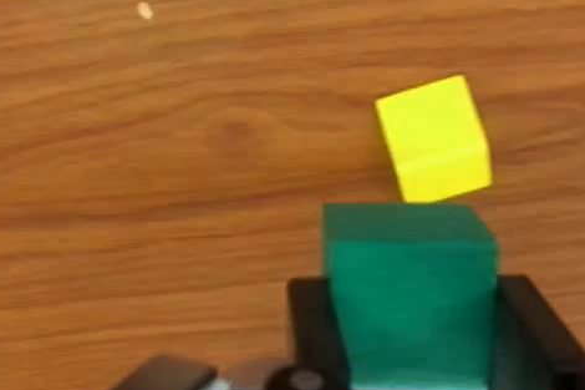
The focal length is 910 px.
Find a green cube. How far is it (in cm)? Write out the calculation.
Location: (408, 252)
Edge pixels: (332, 298), (493, 298)
Size in the image = 493 - 332 = 161 px
Physical size ≈ 2.8 cm
Depth = focal length × physical size / size in the image = 910 × 2.8 / 161 = 15.8 cm
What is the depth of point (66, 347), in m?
0.355
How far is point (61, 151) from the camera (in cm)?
33.0
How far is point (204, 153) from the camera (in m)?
0.326
